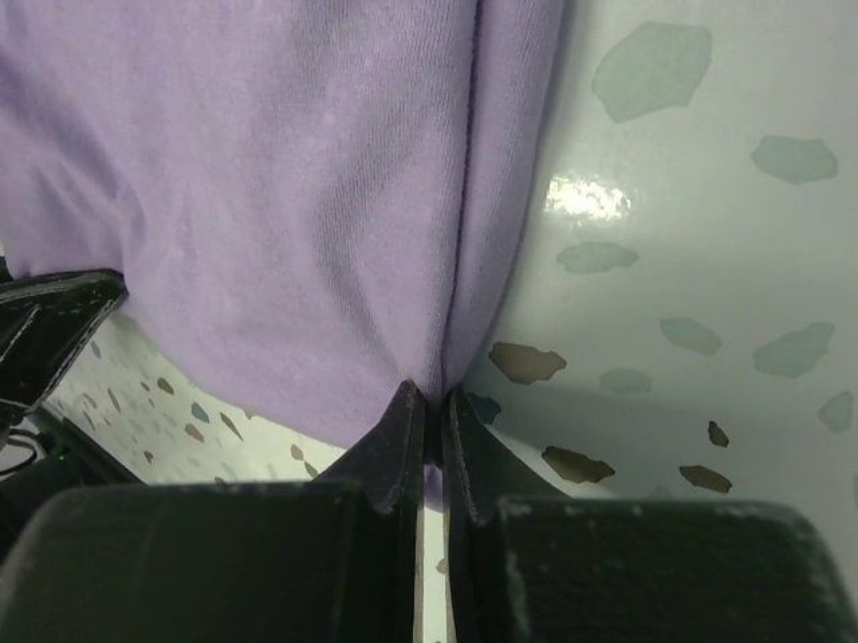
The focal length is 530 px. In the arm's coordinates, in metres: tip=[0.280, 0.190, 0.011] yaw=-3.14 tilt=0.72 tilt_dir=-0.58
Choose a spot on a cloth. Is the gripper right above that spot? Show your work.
Cloth: pixel (299, 173)
Where the gripper would land: (442, 387)
Gap right in the image ≈ -0.037 m
Gap up in the image ≈ 0.057 m
Image right, in the arm's axes = (cos(yaw), sin(yaw)) = (cos(-3.14), sin(-3.14)) = (-1.000, -0.002)
Image up, in the arm's axes = (-sin(yaw), cos(yaw)) = (0.002, -1.000)
Move = gap right × image right + gap up × image up = -0.037 × (-1.000, -0.002) + 0.057 × (0.002, -1.000) = (0.037, -0.057) m
Target = tip + move = (0.280, 0.190) + (0.037, -0.057) = (0.317, 0.133) m
Length of the move = √(0.037² + (-0.057)²) = 0.068 m
Lined up (within 0.02 m)? 0.068 ≥ 0.02, so no
